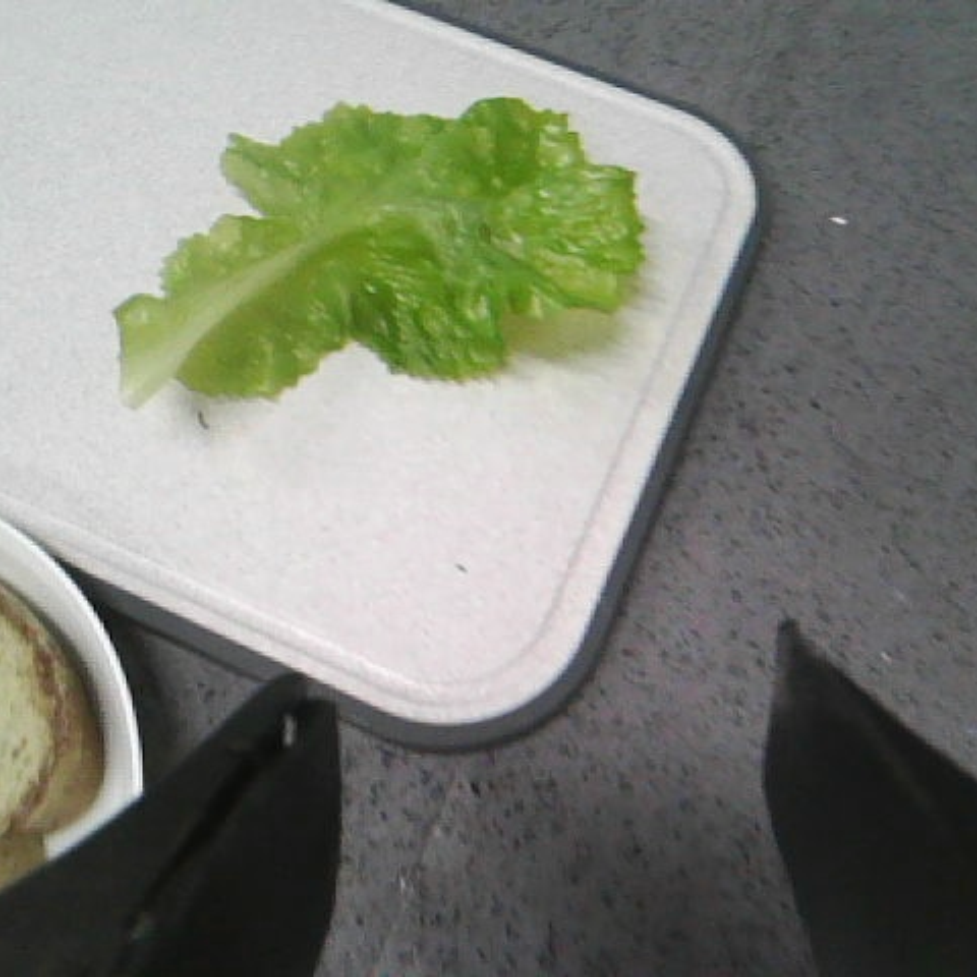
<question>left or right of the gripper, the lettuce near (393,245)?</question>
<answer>left</answer>
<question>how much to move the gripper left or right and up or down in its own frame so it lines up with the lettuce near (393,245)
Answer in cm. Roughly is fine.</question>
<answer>4 cm left / 3 cm up</answer>
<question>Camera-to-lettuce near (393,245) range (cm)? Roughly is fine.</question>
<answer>30 cm</answer>
